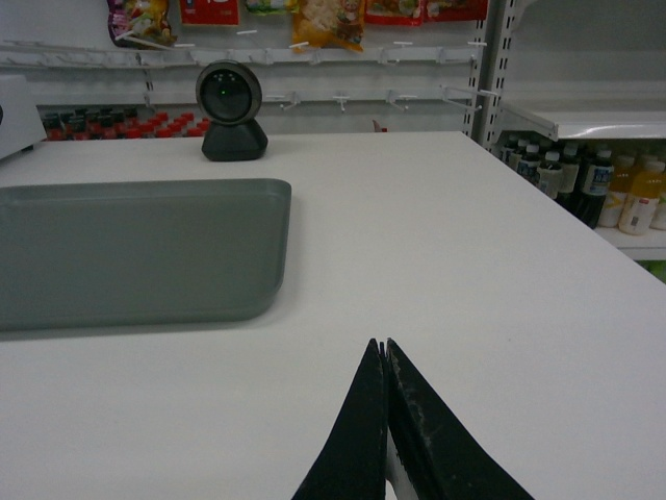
pixel (523,220) depth (from camera) (centimeters): 44.8
pixel (408,205) depth (centimeters): 48.8
viewer distance to pixel (382,125) (centimeters): 125.0
